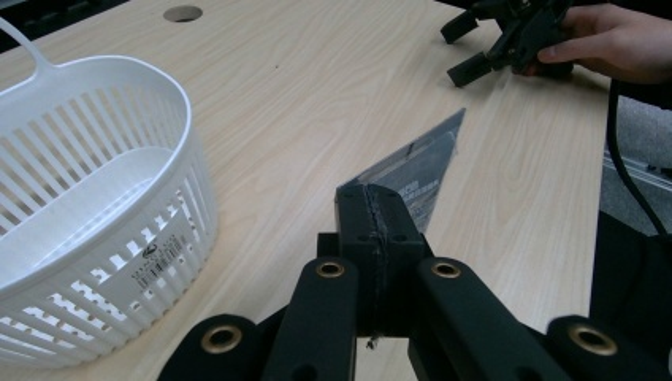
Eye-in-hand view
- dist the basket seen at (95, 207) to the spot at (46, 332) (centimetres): 12
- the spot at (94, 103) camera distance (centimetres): 22
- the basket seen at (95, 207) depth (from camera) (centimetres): 24
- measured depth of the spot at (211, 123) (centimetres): 32
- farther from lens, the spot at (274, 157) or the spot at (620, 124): spot at (620, 124)
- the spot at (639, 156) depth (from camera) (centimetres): 130
